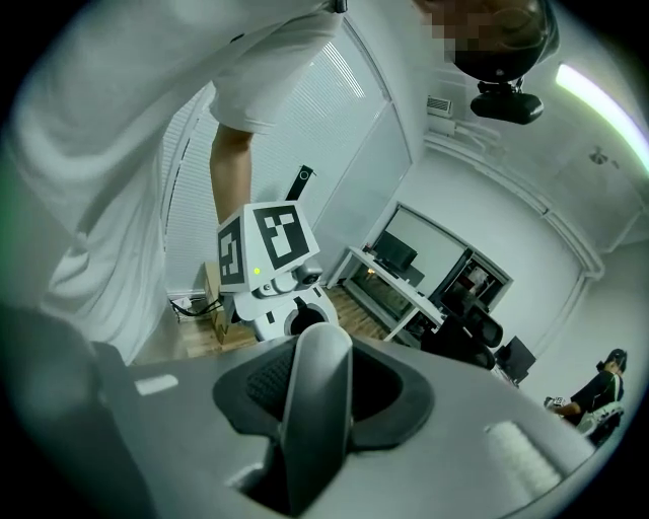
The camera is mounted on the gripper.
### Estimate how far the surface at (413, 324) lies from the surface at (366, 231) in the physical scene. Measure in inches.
The actual distance between the surface at (366, 231) and the surface at (413, 324) is close to 72 in.

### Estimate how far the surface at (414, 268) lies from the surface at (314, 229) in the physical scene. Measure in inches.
The actual distance between the surface at (314, 229) and the surface at (414, 268) is close to 65 in.

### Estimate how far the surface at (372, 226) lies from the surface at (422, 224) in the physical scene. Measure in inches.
The actual distance between the surface at (422, 224) and the surface at (372, 226) is close to 33 in.

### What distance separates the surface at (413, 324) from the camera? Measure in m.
From the lens, the surface at (413, 324) is about 2.35 m away.

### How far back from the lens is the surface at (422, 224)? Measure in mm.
The z-distance from the camera to the surface at (422, 224) is 2222 mm.

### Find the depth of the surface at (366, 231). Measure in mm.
The surface at (366, 231) sits 2301 mm from the camera.

